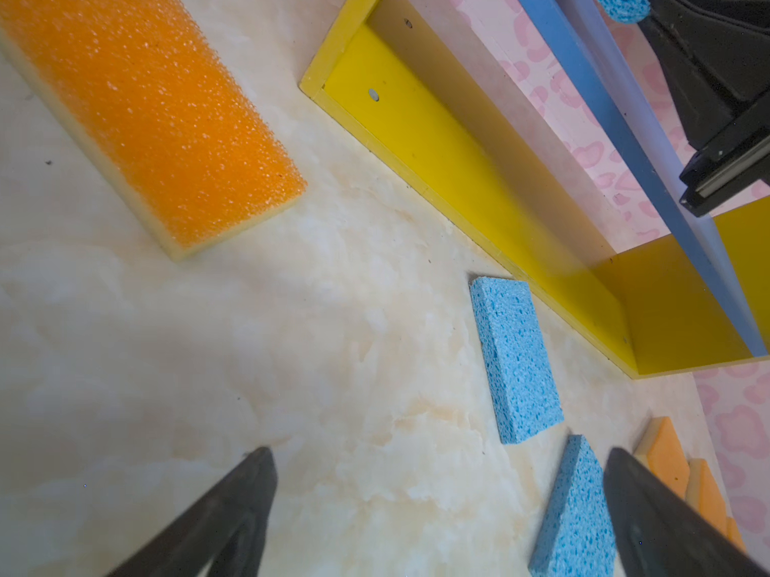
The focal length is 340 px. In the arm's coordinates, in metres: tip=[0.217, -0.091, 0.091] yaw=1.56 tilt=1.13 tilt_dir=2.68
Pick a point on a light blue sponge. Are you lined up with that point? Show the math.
Light blue sponge: at (626, 10)
Spot straight below the gripper: (293, 469)
Offset right in the picture ≈ 0.061 m
Offset up in the picture ≈ 0.188 m
Picture right, in the arm's axes = (cos(yaw), sin(yaw)) = (cos(1.56), sin(1.56)) = (0.011, 1.000)
Picture up, in the arm's axes = (-sin(yaw), cos(yaw)) = (-1.000, 0.011)
Move = offset right × picture right + offset up × picture up = 0.061 × (0.011, 1.000) + 0.188 × (-1.000, 0.011) = (-0.187, 0.063) m
Goal = tip + move = (0.217, -0.091) + (-0.187, 0.063) = (0.030, -0.028) m
Length of the move = √((-0.187)² + 0.063²) = 0.197 m
Lined up (within 0.02 m)? 0.197 ≥ 0.02, so no
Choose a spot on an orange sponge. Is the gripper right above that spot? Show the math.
Orange sponge: at (99, 35)
Spot straight below the gripper: (293, 469)
Offset right in the picture ≈ -0.118 m
Offset up in the picture ≈ 0.148 m
Picture right, in the arm's axes = (cos(yaw), sin(yaw)) = (cos(1.56), sin(1.56)) = (0.011, 1.000)
Picture up, in the arm's axes = (-sin(yaw), cos(yaw)) = (-1.000, 0.011)
Move = offset right × picture right + offset up × picture up = -0.118 × (0.011, 1.000) + 0.148 × (-1.000, 0.011) = (-0.149, -0.116) m
Goal = tip + move = (0.217, -0.091) + (-0.149, -0.116) = (0.068, -0.207) m
Length of the move = √((-0.149)² + (-0.116)²) = 0.189 m
Lined up (within 0.02 m)? 0.189 ≥ 0.02, so no
